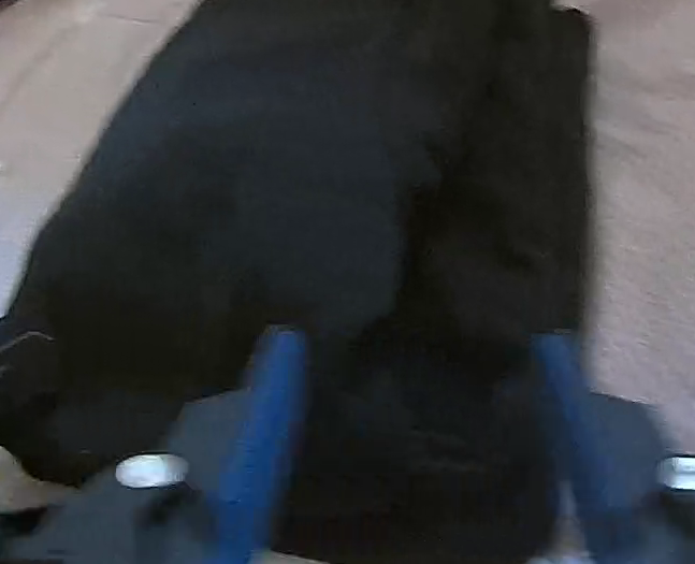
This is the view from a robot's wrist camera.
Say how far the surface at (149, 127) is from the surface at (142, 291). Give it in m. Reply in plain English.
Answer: ~0.073 m
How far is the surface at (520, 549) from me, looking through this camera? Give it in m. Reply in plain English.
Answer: About 0.153 m.
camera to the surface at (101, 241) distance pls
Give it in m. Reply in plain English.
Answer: About 0.221 m.
